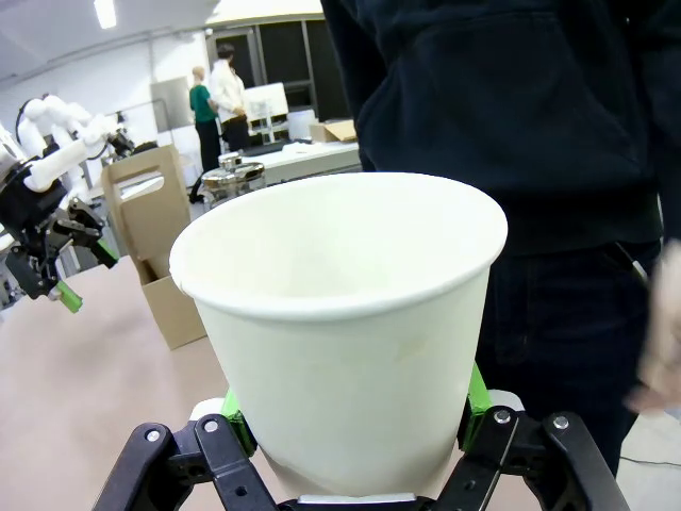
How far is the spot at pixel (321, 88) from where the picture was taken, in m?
6.393 metres from the camera.
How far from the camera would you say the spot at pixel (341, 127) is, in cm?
172.1 centimetres.
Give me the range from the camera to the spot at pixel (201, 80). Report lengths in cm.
Depth: 425.6 centimetres.
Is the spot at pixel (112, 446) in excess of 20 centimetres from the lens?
yes
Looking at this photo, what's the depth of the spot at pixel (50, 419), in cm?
Roughly 32.6 centimetres from the viewpoint.
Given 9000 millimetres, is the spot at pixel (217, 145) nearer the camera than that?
yes
